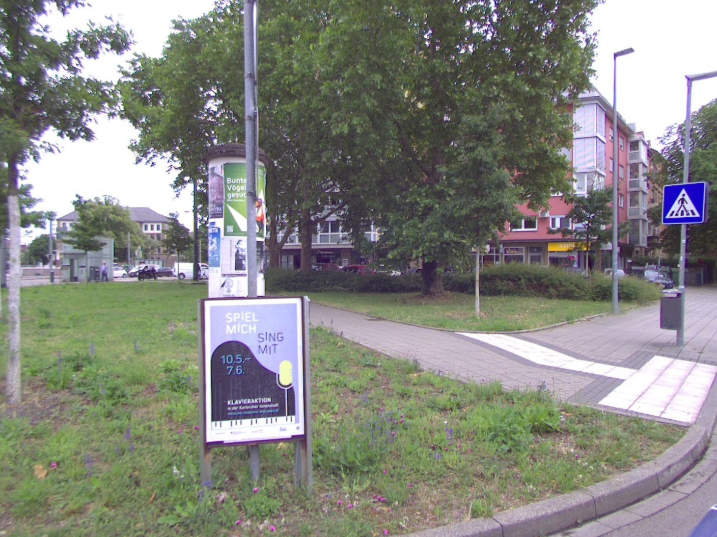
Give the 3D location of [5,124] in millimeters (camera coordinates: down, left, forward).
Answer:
(-1341, 3415, 4556)

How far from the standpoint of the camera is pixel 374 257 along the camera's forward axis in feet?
66.1

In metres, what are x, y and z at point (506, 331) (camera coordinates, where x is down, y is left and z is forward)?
(1.34, -3.22, 10.84)

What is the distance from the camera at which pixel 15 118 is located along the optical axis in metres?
4.55

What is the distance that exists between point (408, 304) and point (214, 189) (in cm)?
930

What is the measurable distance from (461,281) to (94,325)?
17303 millimetres

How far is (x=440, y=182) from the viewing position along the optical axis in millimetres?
17665

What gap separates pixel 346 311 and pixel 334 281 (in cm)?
1079

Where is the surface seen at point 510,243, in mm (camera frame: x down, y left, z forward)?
(-2158, -13512, 44244)

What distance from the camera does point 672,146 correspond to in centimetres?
4631

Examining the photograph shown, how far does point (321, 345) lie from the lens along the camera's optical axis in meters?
8.75

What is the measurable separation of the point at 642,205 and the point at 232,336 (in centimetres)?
5390

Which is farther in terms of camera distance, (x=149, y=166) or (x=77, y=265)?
(x=77, y=265)

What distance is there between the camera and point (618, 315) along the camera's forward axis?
15.7 metres

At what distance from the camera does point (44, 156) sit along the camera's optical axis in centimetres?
476

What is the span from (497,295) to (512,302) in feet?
9.39

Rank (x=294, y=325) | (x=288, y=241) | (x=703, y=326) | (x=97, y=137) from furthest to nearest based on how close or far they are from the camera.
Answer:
1. (x=288, y=241)
2. (x=703, y=326)
3. (x=294, y=325)
4. (x=97, y=137)

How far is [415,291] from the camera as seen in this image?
2472 centimetres

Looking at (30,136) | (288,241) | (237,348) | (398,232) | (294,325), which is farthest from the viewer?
(288,241)

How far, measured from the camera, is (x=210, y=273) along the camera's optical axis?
1137cm

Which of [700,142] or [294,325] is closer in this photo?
[294,325]

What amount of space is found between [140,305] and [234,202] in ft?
32.5

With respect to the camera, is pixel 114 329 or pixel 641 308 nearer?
pixel 114 329
